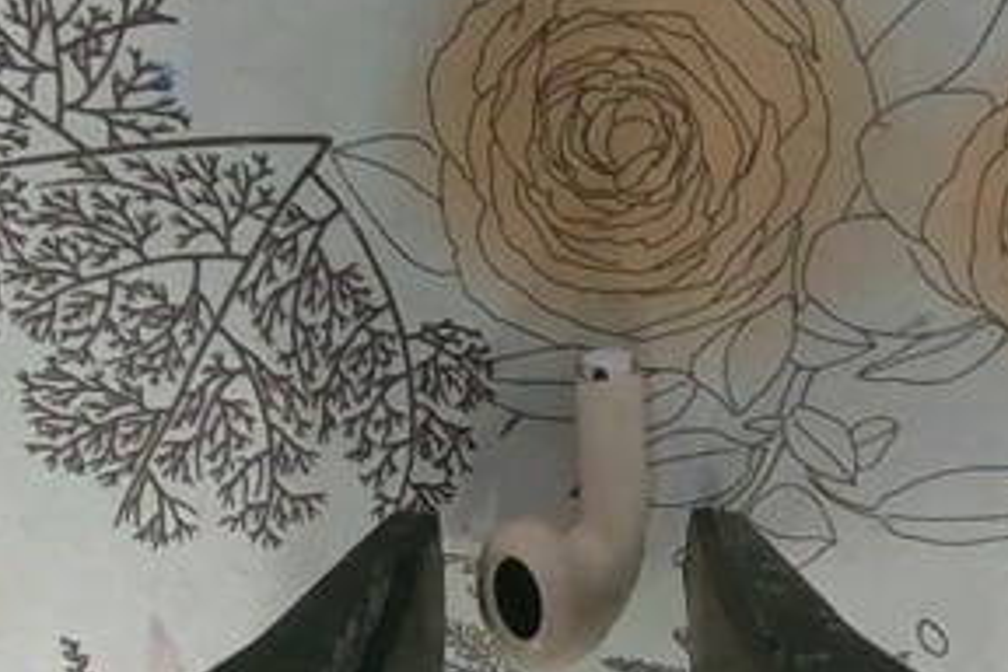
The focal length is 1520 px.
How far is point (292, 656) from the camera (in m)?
0.104
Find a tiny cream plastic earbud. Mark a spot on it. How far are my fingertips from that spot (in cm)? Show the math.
Where the fingertips would meet: pixel (562, 550), depth ≈ 14.9 cm
Tiny cream plastic earbud: pixel (551, 572), depth ≈ 14.8 cm
Forward = object depth - fingertip depth = 14.8 - 14.9 = -0.1 cm
Right of the fingertips ≈ -0.1 cm
Down from the fingertips ≈ 0.2 cm
Distance = √(forward² + right² + down²) = √((-0.1)² + (-0.1)² + 0.2²) = 0.2 cm
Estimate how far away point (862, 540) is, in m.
0.151
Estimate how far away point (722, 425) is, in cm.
14.8
